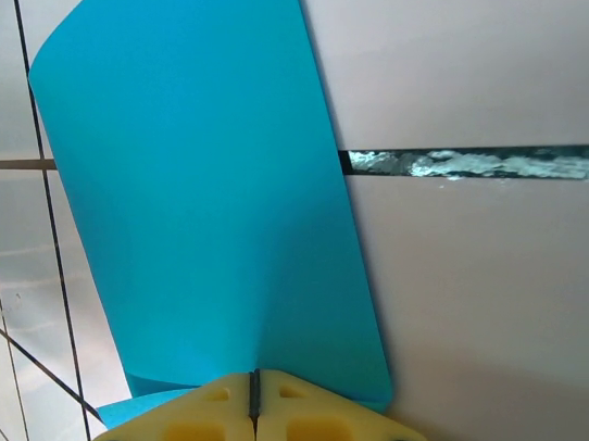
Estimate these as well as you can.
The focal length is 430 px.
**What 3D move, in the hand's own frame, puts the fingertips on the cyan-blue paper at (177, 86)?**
1.7 centimeters left, then 6.0 centimeters up, then 3.0 centimeters forward

